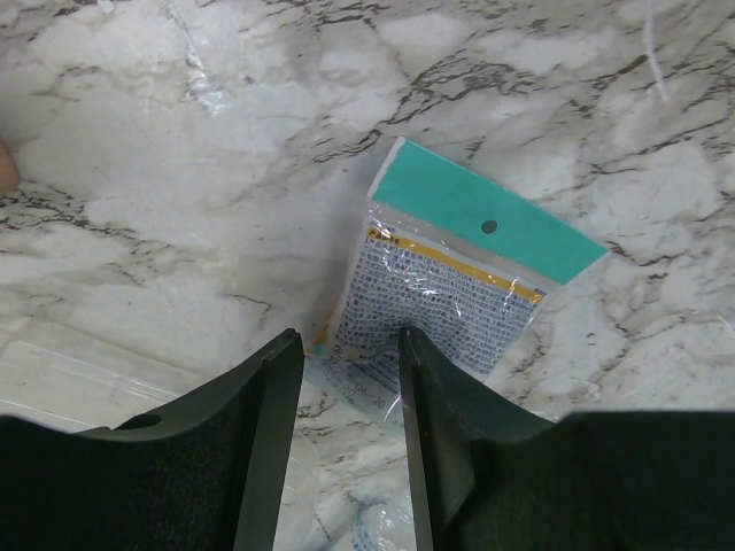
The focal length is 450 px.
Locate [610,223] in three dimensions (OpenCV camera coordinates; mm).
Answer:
(80, -20, 150)

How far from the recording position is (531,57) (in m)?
0.126

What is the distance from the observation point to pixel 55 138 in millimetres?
124

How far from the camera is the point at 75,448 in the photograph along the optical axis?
0.129ft

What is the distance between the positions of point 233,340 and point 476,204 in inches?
3.65

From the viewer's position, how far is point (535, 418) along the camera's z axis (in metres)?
0.076

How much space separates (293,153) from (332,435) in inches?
4.30

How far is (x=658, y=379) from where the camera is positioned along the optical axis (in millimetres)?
181

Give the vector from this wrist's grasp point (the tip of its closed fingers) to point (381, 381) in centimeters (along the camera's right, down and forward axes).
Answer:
(1.1, 1.7, 1.1)

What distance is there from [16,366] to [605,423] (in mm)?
185

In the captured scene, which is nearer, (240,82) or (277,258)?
(240,82)

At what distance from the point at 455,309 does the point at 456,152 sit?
0.161 feet

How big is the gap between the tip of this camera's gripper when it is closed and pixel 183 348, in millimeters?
59

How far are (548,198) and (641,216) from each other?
0.034m

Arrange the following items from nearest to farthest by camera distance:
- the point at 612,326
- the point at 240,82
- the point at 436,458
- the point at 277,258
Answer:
the point at 436,458 < the point at 240,82 < the point at 277,258 < the point at 612,326

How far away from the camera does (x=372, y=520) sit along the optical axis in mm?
184

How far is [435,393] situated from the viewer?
9.0cm

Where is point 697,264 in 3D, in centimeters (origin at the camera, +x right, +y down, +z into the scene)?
(11.7, -0.6, 16.0)

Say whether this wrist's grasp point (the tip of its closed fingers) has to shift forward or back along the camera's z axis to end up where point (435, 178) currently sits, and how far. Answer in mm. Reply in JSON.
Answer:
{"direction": "back", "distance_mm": 19}

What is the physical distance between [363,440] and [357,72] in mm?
134

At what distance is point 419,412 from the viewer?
99 millimetres

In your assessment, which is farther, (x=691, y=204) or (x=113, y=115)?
(x=691, y=204)

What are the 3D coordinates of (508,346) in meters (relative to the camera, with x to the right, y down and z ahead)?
(0.047, 0.022, 0.156)

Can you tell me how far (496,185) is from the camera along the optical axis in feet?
0.437

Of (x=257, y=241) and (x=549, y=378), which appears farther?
(x=549, y=378)

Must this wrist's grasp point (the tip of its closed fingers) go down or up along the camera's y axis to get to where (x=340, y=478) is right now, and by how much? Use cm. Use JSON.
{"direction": "down", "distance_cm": 6.4}

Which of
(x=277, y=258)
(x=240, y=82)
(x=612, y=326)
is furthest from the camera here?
(x=612, y=326)
